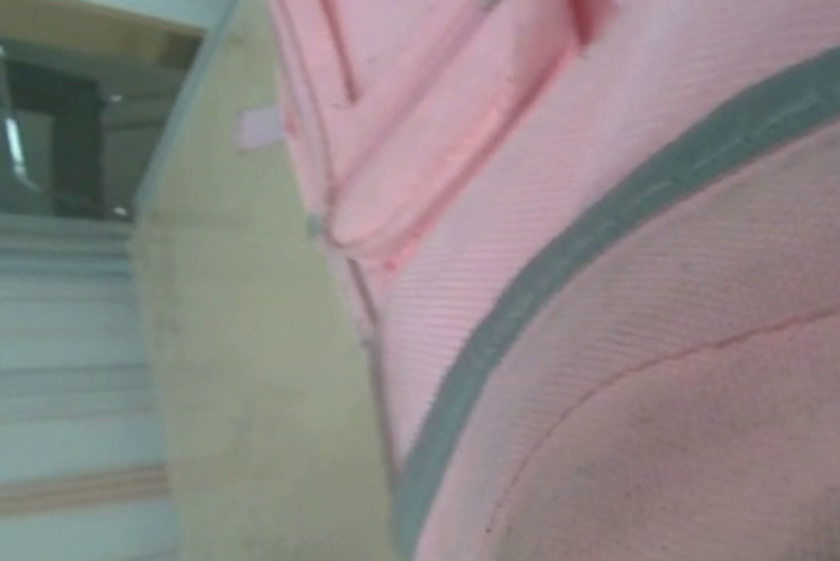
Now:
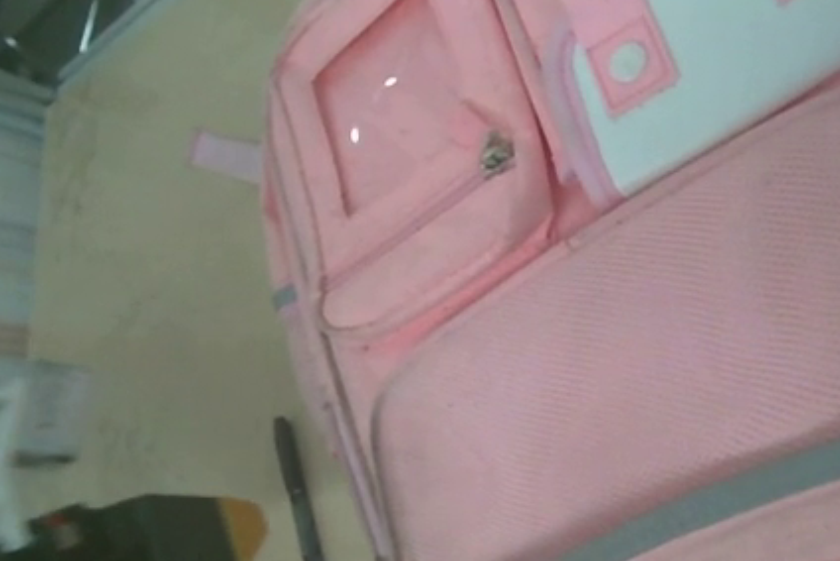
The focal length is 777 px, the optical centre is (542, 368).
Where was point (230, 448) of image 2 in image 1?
[375, 536]
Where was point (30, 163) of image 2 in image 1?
[127, 300]
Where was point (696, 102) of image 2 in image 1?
out of view
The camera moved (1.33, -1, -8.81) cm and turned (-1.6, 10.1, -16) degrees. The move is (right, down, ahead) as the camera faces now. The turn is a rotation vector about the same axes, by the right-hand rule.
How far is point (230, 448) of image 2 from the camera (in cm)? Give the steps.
Same point in image 1: (375, 536)
Lens distortion: small
Without the rotation = (375, 536) rotated by (1.6, -10.1, 16) degrees = (187, 448)
Disparity in x = 187 − 230 = -43 px
Pixels from centre = 187 − 542 = -355 px
Depth = (focal length × move right − pixels from centre × move ahead) / disparity = (777 × 1.33 − (-355) × (-8.81)) / (-43) = (1033.41 − 3127.55) / (-43) = -2094.14 / (-43) = 48.7 cm
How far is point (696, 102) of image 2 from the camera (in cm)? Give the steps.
Same point in image 1: out of view, so can't triangulate
Depth by eye ≈ 22.7 cm
